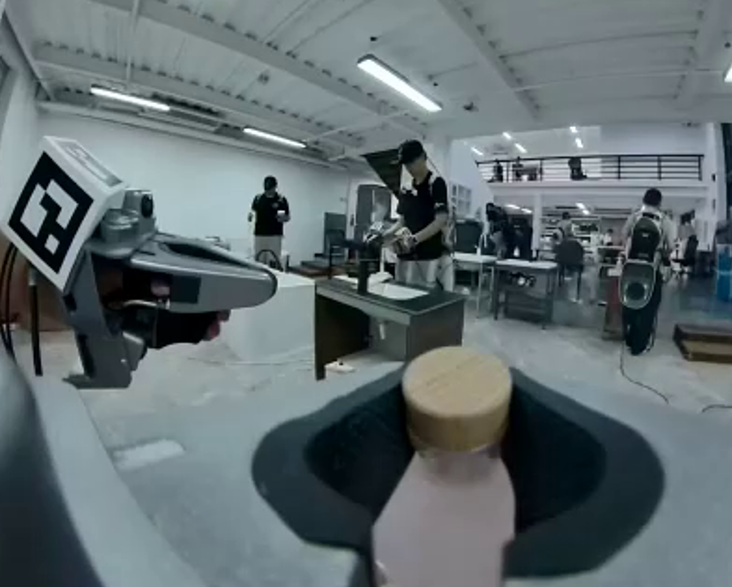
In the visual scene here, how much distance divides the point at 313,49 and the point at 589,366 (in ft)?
13.560

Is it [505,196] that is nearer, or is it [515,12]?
[515,12]

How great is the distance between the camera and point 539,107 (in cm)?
261.5

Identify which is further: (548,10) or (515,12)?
(515,12)

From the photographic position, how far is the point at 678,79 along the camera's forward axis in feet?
3.521

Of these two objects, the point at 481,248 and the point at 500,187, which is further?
the point at 500,187

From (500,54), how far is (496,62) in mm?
146

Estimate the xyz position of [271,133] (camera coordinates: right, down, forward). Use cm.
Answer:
(-184.2, -271.0, 459.5)

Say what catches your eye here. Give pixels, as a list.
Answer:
- small container (446, 520)

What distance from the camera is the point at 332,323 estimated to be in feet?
6.406

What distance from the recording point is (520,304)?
3440mm

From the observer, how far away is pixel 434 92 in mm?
2849

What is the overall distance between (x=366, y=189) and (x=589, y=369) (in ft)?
15.216

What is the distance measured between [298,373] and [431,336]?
50.54 inches

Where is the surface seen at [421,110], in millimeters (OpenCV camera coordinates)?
(673, -2576, 3392)

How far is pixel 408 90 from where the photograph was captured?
235.2cm

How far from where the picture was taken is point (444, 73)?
2.379 m

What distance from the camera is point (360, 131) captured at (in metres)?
4.602
